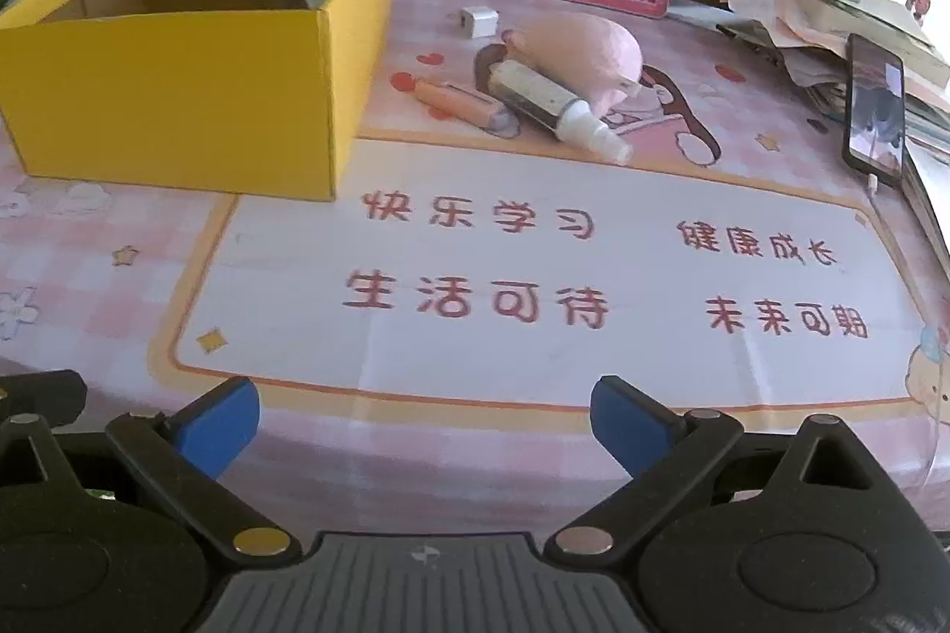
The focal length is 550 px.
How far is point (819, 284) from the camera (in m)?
0.298
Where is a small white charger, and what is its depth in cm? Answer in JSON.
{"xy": [477, 22], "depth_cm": 47.6}
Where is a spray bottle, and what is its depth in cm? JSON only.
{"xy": [558, 105], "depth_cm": 36.0}
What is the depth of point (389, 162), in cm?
34.8
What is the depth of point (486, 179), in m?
0.343
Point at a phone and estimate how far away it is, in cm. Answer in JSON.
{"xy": [876, 109], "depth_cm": 38.9}
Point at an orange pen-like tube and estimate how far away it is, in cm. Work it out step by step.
Location: (459, 103)
Endpoints: (415, 83), (519, 128)
Size in the image = sqrt((519 - 415)**2 + (128 - 83)**2) = 113 px
Physical size ~ 8.5 cm
Depth = focal length * physical size / size in the image = 550 * 8.5 / 113 = 41.4 cm
